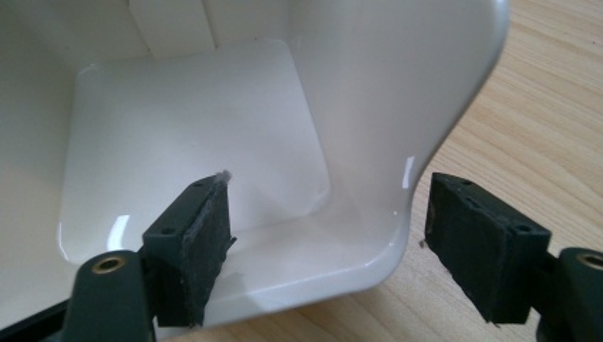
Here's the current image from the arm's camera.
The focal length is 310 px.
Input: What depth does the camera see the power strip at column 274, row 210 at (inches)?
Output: can't see any power strip
Input: How far is pixel column 511, row 157 located from pixel column 482, row 252 (inches)?
Output: 4.7
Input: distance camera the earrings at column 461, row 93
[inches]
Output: no earrings in this image
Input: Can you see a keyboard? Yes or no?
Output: no
Input: Could you work out the distance between pixel column 115, row 181 and the white bin at column 199, row 136 (inches)?
Output: 1.9
